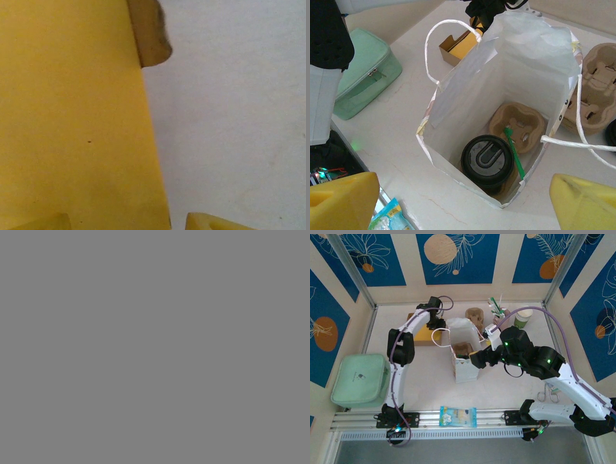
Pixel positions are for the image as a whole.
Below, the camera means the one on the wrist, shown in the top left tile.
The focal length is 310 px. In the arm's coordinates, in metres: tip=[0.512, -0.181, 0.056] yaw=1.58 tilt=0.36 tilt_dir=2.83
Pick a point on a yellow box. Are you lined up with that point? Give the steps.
Yellow box: pixel (7, 84)
Spot straight below the gripper: (118, 191)
Gap right in the picture ≈ -0.042 m
Gap up in the picture ≈ 0.045 m
Picture right, in the arm's axes = (cos(yaw), sin(yaw)) = (cos(1.58), sin(1.58)) = (-0.009, 1.000)
Picture up, in the arm's axes = (-sin(yaw), cos(yaw)) = (-1.000, -0.009)
Move = gap right × picture right + gap up × picture up = -0.042 × (-0.009, 1.000) + 0.045 × (-1.000, -0.009) = (-0.045, -0.042) m
Target = tip + move = (0.512, -0.181) + (-0.045, -0.042) = (0.467, -0.223) m
Distance to move = √((-0.045)² + (-0.042)²) = 0.062 m
Lined up (within 0.02 m)? 0.062 ≥ 0.02, so no
